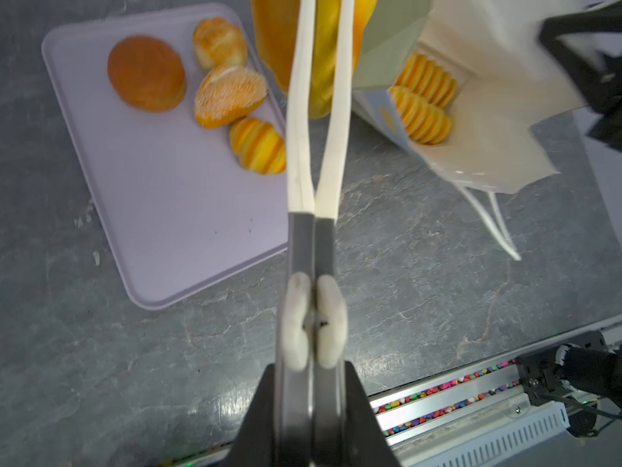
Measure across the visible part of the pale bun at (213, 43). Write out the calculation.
Actual size ≈ 7.3 cm
Edges: (193, 47), (245, 39)
Size in pixels = √((245 − 193)² + (47 − 39)²) = 53 px
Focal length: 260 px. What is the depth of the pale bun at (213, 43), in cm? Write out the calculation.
Depth = focal length × actual size / size in pixels = 260 × 7.3 / 53 = 35.8 cm
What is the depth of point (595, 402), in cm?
44.9
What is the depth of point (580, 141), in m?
0.58
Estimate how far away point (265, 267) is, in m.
0.37
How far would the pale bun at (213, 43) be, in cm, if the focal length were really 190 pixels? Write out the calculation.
Depth = focal length × actual size / size in pixels = 190 × 7.3 / 53 = 26.2 cm
